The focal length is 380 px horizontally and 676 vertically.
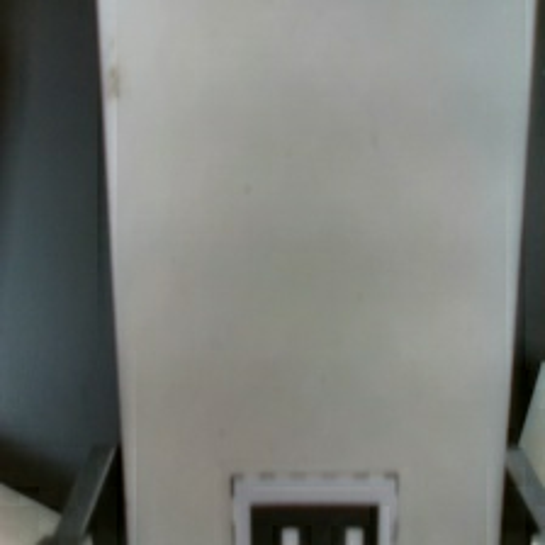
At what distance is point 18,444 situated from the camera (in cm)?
24.1

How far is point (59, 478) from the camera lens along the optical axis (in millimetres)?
244

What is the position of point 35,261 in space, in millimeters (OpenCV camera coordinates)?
(-143, -2, 228)

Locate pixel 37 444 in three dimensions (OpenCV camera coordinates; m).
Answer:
(-0.149, 0.062, 0.241)

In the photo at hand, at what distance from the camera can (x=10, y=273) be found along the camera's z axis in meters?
0.229

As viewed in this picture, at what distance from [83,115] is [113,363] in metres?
0.084

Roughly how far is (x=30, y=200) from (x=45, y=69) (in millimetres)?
44

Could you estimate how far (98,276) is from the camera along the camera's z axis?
0.752 feet

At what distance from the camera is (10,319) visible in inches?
9.13

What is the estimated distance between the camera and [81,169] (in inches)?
8.79

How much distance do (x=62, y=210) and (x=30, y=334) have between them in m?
0.048

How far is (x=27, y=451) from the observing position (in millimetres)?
242

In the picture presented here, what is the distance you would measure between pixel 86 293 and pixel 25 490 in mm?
86

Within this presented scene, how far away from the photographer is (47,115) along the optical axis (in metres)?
0.219

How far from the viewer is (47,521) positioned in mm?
245

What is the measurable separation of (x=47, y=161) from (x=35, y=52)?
3.4cm

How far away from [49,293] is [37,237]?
0.020 meters

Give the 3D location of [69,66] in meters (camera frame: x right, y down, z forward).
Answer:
(-0.116, -0.063, 0.216)
